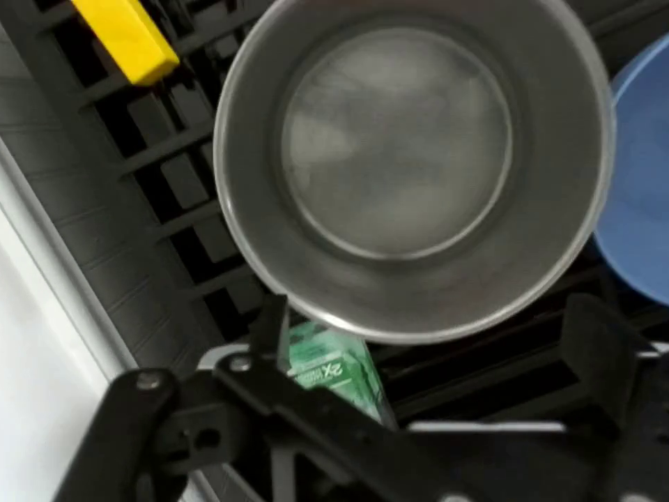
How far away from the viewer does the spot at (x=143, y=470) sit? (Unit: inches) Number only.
3.3
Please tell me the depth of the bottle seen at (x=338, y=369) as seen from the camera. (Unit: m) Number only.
0.359
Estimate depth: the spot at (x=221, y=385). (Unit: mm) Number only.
110
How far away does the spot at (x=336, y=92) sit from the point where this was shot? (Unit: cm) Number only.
31.1
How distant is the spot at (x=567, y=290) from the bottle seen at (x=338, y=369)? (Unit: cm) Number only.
17.7
